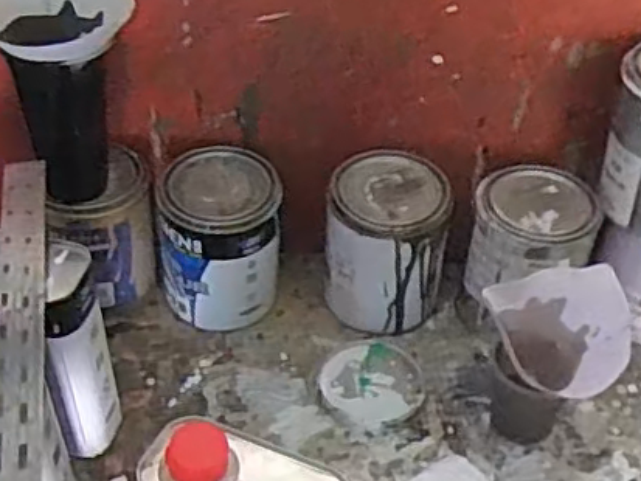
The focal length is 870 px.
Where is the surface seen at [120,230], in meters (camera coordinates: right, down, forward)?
(-0.169, -0.008, 0.735)

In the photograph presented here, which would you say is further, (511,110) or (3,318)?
(511,110)

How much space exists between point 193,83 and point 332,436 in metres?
0.321

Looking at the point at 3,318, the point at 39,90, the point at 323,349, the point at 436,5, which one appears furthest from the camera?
the point at 323,349

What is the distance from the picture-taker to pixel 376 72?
74.9 cm

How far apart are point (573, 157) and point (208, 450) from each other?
0.468 metres

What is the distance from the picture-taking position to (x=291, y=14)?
2.328 ft

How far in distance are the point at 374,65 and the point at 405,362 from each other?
0.262 m

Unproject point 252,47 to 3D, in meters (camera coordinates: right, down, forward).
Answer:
(-0.057, -0.161, 0.734)

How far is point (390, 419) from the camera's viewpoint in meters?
0.724

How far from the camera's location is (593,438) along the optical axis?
28.75 inches

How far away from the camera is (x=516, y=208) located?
741 millimetres

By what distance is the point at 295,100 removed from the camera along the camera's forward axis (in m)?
0.765

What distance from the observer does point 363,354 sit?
2.559 ft

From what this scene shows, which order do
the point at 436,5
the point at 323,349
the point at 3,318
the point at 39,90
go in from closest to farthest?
the point at 3,318 → the point at 39,90 → the point at 436,5 → the point at 323,349

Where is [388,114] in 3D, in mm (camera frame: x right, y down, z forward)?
(60, -111, 774)

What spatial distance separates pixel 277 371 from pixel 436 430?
0.149m

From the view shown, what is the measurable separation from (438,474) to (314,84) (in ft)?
1.118

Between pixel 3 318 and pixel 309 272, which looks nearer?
pixel 3 318

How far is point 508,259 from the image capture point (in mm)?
737

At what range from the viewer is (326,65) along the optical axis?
74.4 cm

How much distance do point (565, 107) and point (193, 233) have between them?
33.9 centimetres

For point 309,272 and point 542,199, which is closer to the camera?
point 542,199
